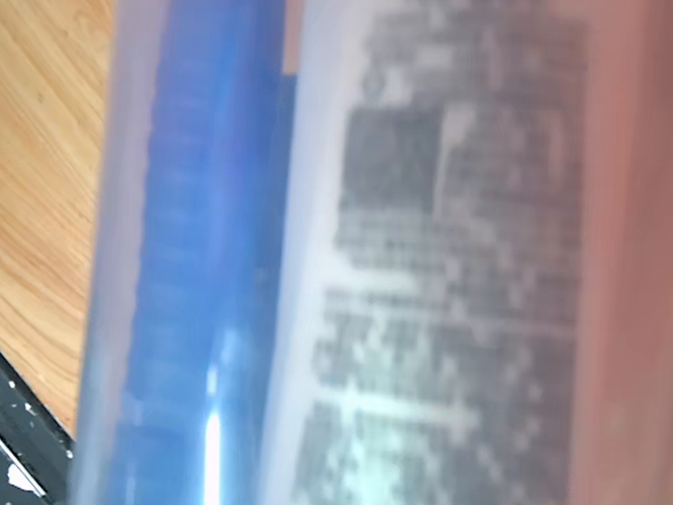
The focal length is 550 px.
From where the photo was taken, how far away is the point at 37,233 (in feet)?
0.513

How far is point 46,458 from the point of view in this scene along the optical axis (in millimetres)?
164

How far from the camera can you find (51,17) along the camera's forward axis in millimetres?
151

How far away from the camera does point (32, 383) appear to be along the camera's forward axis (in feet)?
0.527

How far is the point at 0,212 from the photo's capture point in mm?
157

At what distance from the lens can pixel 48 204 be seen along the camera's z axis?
0.155 metres

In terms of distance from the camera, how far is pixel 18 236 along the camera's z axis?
15.7cm

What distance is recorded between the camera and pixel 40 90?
0.153 metres
